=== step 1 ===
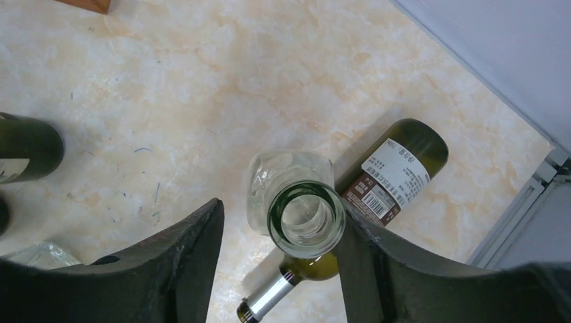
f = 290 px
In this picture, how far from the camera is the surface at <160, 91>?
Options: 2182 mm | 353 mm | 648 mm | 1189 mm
353 mm
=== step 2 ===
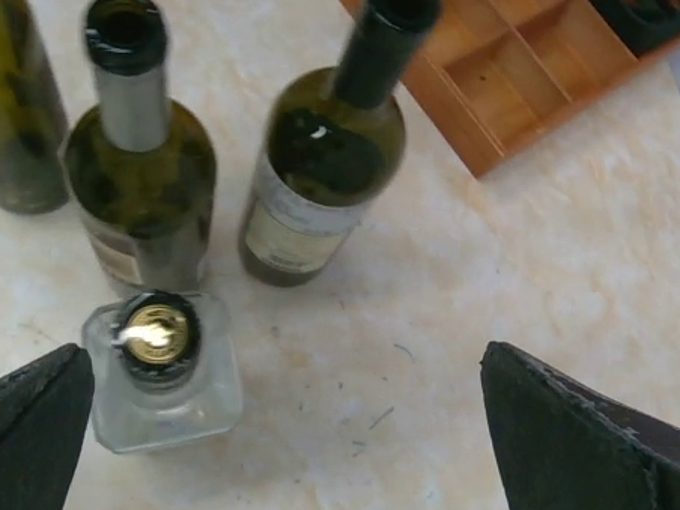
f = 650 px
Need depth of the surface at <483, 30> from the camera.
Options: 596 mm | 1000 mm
596 mm
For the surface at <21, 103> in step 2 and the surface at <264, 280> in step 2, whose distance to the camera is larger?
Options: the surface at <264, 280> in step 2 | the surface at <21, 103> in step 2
the surface at <264, 280> in step 2
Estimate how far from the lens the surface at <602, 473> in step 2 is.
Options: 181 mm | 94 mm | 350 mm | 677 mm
94 mm
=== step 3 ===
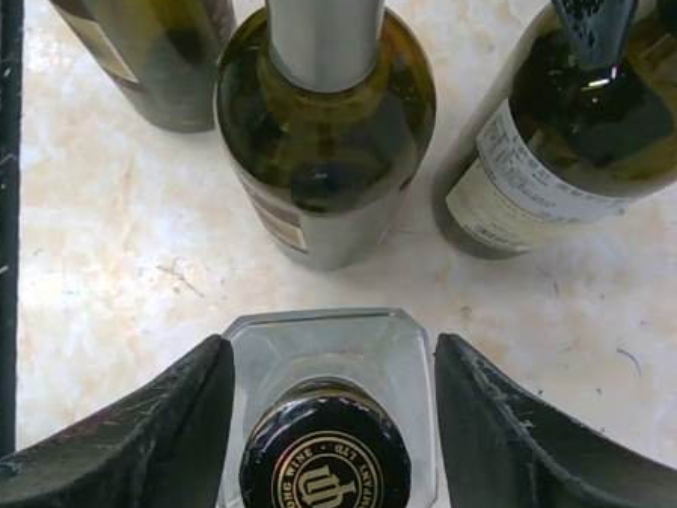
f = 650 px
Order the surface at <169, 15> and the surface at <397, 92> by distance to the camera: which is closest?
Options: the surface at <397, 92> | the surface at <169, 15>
the surface at <397, 92>
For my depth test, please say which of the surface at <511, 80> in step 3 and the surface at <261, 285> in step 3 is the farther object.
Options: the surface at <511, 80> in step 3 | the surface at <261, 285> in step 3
the surface at <261, 285> in step 3
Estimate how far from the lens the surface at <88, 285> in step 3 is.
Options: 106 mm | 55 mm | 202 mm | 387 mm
387 mm
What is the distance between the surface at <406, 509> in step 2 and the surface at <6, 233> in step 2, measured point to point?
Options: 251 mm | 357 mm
357 mm
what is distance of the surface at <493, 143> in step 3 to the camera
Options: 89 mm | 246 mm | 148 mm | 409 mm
246 mm
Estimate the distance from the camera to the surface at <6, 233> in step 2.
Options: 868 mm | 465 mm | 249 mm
465 mm
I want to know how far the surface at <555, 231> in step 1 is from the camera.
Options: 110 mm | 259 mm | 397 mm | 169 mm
397 mm
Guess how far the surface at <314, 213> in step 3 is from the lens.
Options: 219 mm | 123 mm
219 mm
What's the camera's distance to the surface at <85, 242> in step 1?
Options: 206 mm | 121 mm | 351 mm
351 mm
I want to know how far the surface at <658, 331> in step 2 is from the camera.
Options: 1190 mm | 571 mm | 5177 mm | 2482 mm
571 mm
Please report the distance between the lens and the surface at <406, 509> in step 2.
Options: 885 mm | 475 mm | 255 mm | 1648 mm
475 mm
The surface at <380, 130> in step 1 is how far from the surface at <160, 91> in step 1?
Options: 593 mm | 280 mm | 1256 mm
280 mm
